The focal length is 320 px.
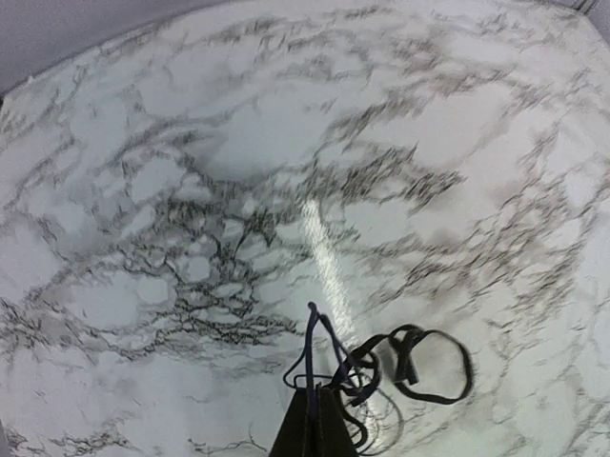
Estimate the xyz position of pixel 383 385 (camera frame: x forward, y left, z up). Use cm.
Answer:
(23.3, -5.8, -11.9)

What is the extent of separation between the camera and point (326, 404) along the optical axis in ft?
0.263

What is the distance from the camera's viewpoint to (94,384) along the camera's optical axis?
0.731 feet

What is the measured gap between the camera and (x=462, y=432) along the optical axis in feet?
0.727

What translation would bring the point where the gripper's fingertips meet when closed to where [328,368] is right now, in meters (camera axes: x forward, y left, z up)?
(0.143, -0.013, -0.051)

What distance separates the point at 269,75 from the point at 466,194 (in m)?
0.231

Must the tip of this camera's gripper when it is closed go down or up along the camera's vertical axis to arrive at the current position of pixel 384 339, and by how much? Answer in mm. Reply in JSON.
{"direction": "down", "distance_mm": 30}

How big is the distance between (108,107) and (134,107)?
0.039 meters

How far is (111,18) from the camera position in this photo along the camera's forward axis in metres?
0.318

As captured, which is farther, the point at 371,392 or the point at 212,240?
the point at 212,240

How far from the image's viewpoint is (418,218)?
0.270 m

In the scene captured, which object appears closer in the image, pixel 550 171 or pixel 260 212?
pixel 260 212

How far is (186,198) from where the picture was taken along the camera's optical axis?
0.269m

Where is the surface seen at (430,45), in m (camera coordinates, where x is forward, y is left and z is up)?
(0.330, -0.146, 0.233)

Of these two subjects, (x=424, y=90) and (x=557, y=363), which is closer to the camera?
(x=557, y=363)

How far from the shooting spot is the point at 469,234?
268 millimetres

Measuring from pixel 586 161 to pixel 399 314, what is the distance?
0.325m

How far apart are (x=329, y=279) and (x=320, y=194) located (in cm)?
7.2

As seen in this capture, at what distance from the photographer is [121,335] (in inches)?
9.29

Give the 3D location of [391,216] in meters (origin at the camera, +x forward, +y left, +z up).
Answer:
(0.269, -0.069, 0.016)

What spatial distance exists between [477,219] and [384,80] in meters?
0.172

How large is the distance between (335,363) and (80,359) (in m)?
0.231

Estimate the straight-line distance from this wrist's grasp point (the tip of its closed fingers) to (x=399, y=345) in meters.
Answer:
0.167

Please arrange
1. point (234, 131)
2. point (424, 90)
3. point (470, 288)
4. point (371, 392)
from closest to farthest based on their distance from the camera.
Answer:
1. point (371, 392)
2. point (470, 288)
3. point (234, 131)
4. point (424, 90)

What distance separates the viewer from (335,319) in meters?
0.246

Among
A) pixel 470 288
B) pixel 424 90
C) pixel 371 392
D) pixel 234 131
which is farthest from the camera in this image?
pixel 424 90

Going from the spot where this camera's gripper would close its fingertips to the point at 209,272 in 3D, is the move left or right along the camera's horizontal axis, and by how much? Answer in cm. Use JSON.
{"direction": "left", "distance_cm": 8.4}
